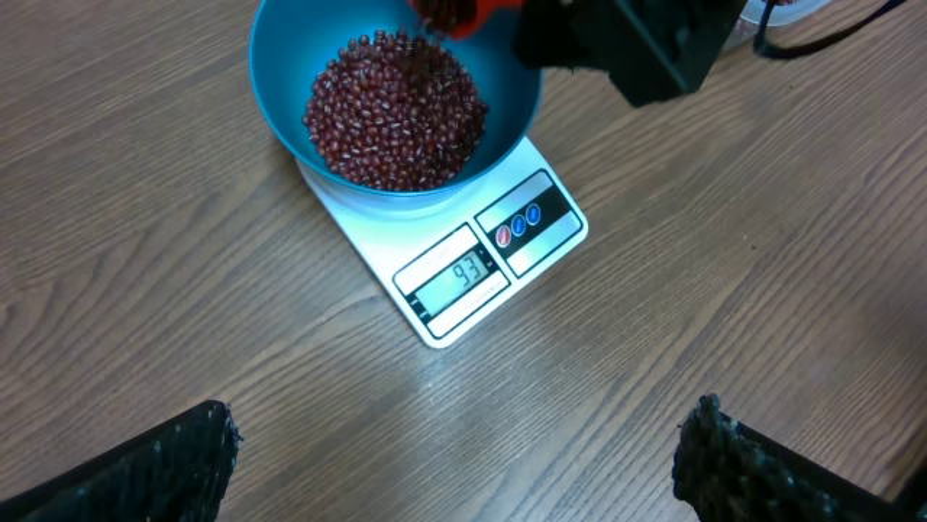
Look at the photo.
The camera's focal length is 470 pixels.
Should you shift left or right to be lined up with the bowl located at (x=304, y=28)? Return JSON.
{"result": "left"}
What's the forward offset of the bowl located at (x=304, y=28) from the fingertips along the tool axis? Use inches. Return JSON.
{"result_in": 10.1}
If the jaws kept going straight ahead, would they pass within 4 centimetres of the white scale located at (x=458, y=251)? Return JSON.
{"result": false}
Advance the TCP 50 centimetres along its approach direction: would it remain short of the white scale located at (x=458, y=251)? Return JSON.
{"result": false}
